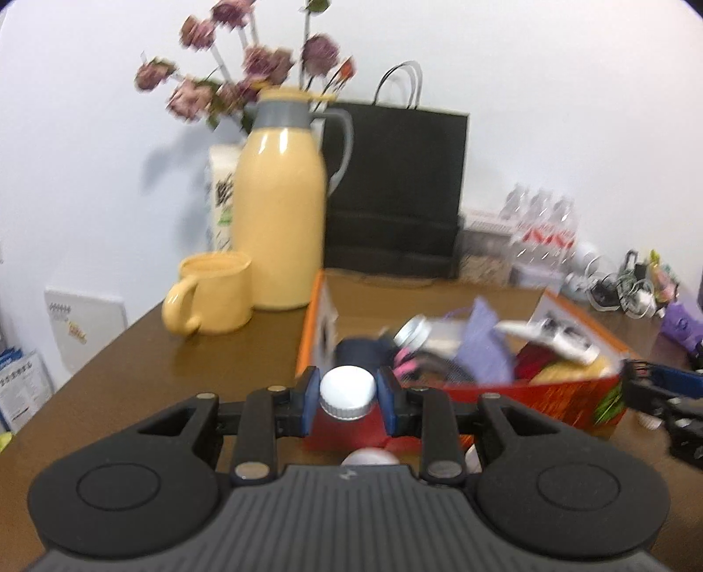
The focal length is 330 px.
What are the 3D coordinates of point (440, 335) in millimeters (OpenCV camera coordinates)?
(95, 52, 339)

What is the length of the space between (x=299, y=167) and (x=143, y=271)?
0.583 metres

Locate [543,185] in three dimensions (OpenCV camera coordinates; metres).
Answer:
(0.433, -0.229, 0.629)

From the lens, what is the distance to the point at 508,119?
0.586 meters

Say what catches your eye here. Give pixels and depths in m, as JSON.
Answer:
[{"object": "table", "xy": [132, 361], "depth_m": 0.298}, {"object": "black bag", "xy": [396, 189], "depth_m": 0.550}, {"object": "purple cloth", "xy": [486, 343], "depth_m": 0.316}, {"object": "tall yellow jug", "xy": [279, 224], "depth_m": 0.423}, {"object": "white cap", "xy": [347, 392], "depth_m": 0.130}, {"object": "red box", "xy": [550, 396], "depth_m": 0.209}]

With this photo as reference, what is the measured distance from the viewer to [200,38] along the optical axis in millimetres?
390

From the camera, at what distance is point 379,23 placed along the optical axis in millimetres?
529

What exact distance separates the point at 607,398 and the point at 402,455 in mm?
198

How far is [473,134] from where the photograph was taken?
60.5 cm

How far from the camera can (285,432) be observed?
3.75 inches

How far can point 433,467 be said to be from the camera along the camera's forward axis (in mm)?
60

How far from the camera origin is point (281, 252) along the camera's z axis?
0.434 meters

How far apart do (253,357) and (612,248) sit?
0.877 m

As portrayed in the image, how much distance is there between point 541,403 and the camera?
211 mm

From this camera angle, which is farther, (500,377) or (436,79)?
(436,79)

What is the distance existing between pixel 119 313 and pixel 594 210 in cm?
129.9

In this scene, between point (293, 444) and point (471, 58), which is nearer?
point (293, 444)
